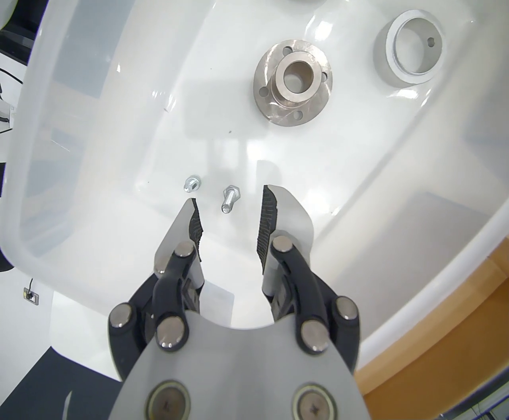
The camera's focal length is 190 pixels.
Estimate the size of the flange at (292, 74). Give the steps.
Real size ≈ 5.9 cm
Edges: (292, 39), (292, 125)
Size in the image = 125 − 39 = 86 px
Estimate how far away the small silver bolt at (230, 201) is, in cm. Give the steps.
Real size ≈ 2.4 cm
Edges: (229, 212), (233, 185)
Size in the image = √((233 − 229)² + (212 − 185)²) = 27 px
Distance from the camera = focal length × real size ÷ size in the image = 190 × 2.4 ÷ 27 = 16.9 cm
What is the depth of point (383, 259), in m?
0.168
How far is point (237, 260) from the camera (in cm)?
19.8
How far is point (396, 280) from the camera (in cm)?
14.8
